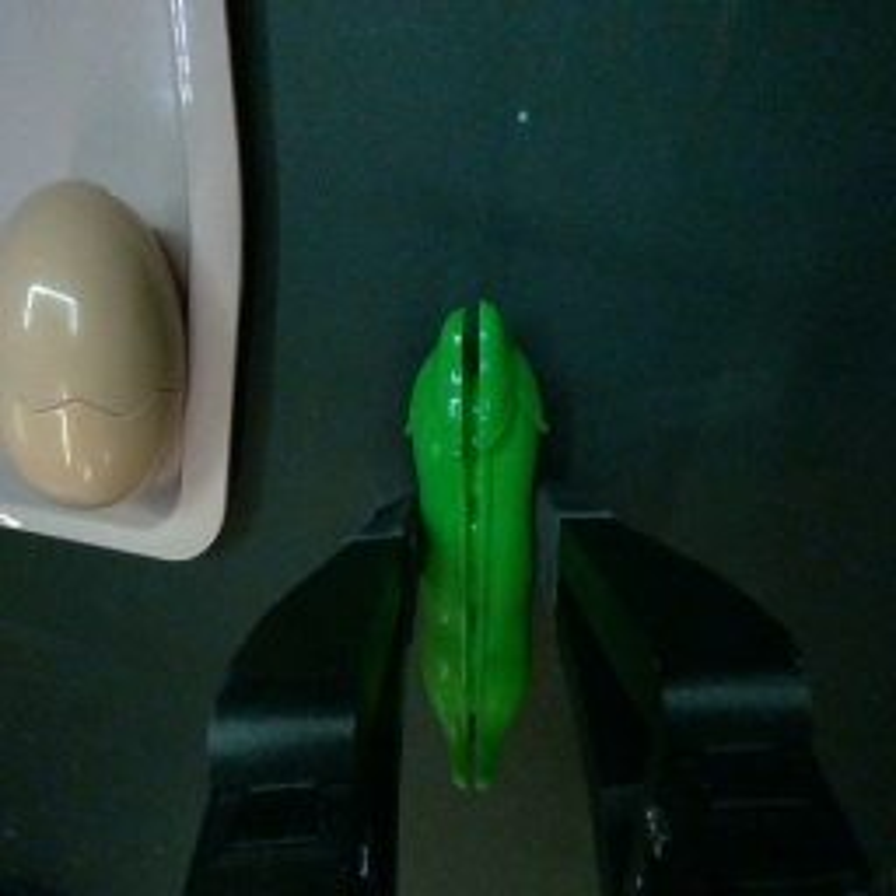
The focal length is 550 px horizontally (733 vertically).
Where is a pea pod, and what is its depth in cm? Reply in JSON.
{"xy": [477, 418], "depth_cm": 12.2}
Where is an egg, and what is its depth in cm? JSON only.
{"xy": [92, 323], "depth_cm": 12.4}
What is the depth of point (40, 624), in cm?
21.1
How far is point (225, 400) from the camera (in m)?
0.161
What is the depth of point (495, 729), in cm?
13.4
